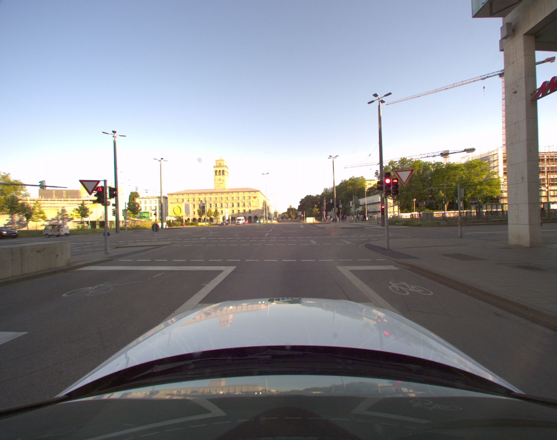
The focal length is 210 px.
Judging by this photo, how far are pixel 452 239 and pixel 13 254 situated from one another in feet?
62.1

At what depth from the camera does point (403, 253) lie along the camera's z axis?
8522 mm

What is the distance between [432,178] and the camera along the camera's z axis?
262 feet

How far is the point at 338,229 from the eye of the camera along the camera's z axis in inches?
897

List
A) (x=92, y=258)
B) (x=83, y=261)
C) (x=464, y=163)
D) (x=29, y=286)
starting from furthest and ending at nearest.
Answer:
(x=464, y=163), (x=92, y=258), (x=83, y=261), (x=29, y=286)

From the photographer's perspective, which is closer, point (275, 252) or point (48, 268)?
point (48, 268)

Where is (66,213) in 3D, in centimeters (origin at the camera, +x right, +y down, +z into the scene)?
(-6197, -147, 5993)

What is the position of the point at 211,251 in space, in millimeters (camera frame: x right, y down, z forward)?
(-3373, 1545, 9854)

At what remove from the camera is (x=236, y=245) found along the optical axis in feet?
39.8

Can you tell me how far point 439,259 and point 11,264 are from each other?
492 inches

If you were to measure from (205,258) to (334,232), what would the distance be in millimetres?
14179

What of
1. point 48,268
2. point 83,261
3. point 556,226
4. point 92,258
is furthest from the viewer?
point 556,226

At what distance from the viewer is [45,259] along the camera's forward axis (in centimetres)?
604

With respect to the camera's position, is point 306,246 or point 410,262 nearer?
point 410,262

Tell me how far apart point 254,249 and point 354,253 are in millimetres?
4656

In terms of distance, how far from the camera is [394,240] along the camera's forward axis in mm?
13187

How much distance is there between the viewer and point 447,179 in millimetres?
69559

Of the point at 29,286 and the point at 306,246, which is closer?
the point at 29,286

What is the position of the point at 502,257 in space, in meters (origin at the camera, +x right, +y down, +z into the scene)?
(7.71, 1.33, 7.31)

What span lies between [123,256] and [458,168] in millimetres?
83042

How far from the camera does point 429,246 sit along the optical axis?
33.2 ft

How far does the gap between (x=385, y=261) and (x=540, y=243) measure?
28.4ft

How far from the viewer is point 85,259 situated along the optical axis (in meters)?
7.95
